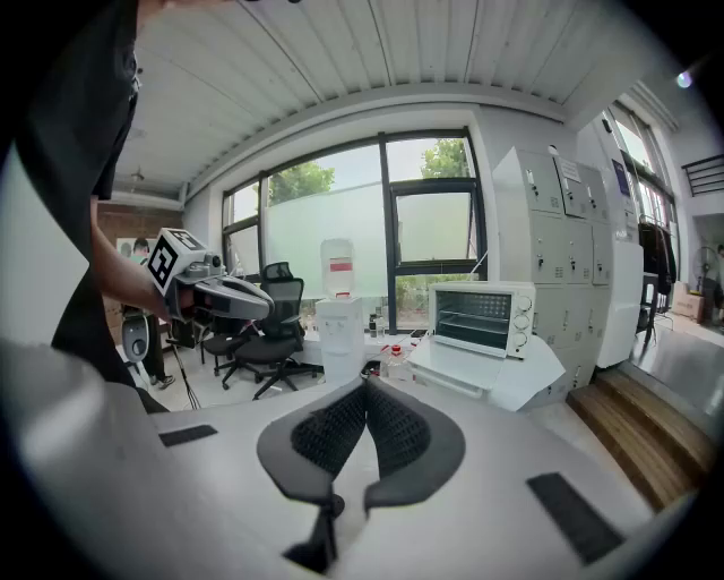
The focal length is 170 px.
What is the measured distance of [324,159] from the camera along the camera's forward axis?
1.814 meters

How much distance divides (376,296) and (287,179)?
1.964m

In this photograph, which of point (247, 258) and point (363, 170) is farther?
point (247, 258)

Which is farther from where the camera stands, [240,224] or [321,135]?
[240,224]

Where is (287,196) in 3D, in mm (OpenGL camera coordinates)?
(-1039, 1261, -1996)

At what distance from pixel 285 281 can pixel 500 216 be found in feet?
6.707

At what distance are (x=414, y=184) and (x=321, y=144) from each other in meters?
1.246

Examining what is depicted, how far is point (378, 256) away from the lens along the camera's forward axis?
1.759 meters

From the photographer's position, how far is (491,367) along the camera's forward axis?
0.488 m

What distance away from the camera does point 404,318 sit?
1810 millimetres

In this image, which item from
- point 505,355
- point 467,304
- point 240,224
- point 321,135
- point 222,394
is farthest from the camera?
point 240,224

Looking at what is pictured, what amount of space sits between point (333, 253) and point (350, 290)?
0.328m

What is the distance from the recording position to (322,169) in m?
1.834

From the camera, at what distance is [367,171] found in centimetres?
169.6

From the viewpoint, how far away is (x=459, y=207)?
1539 millimetres

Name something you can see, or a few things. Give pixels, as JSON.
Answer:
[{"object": "water dispenser", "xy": [337, 327]}]

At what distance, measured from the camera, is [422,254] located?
1707 millimetres

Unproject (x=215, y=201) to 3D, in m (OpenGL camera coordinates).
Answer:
(-2.476, 1.487, -2.084)
